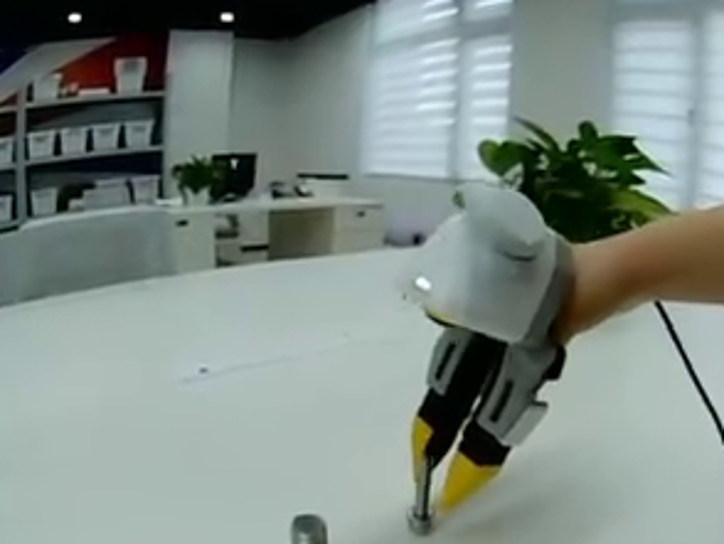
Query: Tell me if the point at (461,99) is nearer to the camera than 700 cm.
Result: Yes.
